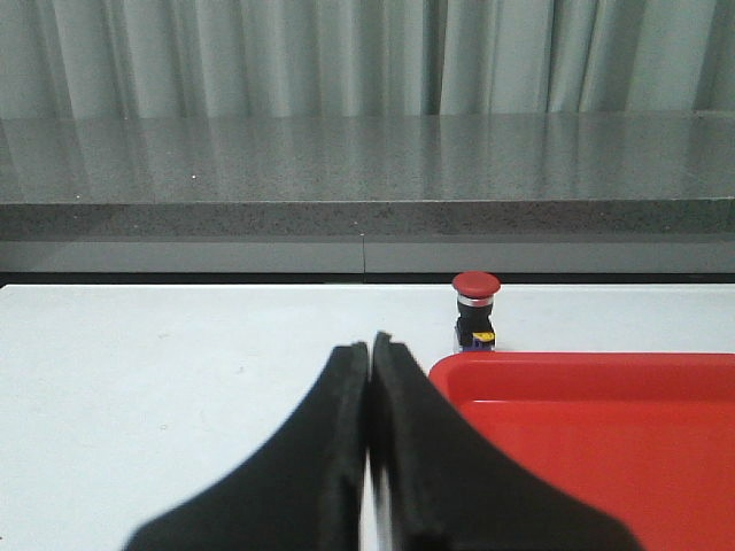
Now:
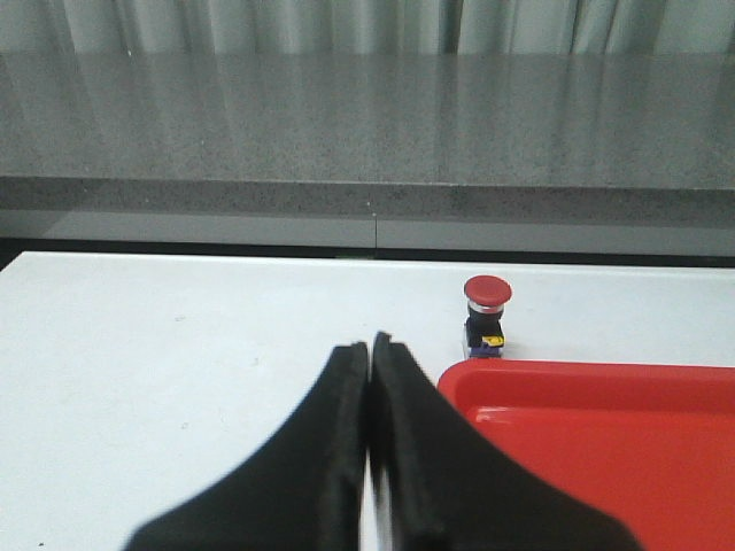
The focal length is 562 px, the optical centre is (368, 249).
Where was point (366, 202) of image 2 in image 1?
[354, 221]
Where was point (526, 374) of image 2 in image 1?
[519, 365]
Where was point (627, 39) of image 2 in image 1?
[598, 98]
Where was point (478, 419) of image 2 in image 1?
[472, 414]
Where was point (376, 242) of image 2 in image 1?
[364, 267]
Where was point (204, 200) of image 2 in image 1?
[193, 224]
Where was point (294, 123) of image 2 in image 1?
[283, 163]
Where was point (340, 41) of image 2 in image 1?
[328, 106]
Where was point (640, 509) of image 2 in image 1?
[646, 488]
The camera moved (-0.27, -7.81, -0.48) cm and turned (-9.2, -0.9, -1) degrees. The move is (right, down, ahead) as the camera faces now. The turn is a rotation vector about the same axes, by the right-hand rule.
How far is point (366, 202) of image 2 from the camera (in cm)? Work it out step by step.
Same point in image 1: (354, 221)
Lens distortion: small
Corrected for the turn = (354, 221) rotated by (9.2, 0.9, 1) degrees = (364, 129)
Shift in y = 129 - 202 = -73 px
Pixels from centre = 129 - 249 = -120 px
Depth = (focal length * move down - pixels from centre * move ahead) / shift = (562 * (-7.81) - (-120) * (-0.48)) / (-73) = (-4389.22 - 57.6) / (-73) = -4446.82 / (-73) = 60.9 cm
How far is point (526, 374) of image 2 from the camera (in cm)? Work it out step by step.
Same point in image 1: (519, 365)
Lens distortion: small
Corrected for the turn = (519, 365) rotated by (9.2, 0.9, 1) degrees = (524, 276)
Shift in y = 276 - 374 = -98 px
Pixels from centre = 276 - 249 = 27 px
Depth = (focal length * move down - pixels from centre * move ahead) / shift = (562 * (-7.81) - 27 * (-0.48)) / (-98) = (-4389.22 - (-12.96)) / (-98) = -4376.26 / (-98) = 44.7 cm
